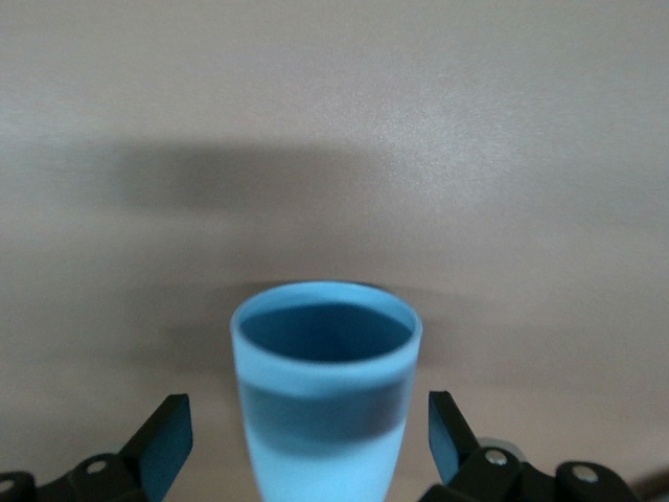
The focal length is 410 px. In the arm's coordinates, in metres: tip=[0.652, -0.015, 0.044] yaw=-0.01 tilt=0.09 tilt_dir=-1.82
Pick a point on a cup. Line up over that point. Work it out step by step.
Cup: at (326, 419)
Where the gripper would land: (310, 399)
Offset right in the picture ≈ 0.006 m
Offset up in the picture ≈ -0.005 m
Picture right, in the arm's axes = (cos(yaw), sin(yaw)) = (cos(-0.01), sin(-0.01)) = (1.000, -0.010)
Picture up, in the arm's axes = (-sin(yaw), cos(yaw)) = (0.010, 1.000)
Move = offset right * picture right + offset up * picture up = 0.006 * (1.000, -0.010) + (-0.005) * (0.010, 1.000) = (0.006, -0.005) m
Goal = tip + move = (0.652, -0.015) + (0.006, -0.005) = (0.658, -0.020) m
Distance to move = sqrt(0.006^2 + (-0.005)^2) = 0.008 m
Lined up before the move (within 0.02 m)? 0.008 < 0.02, so yes
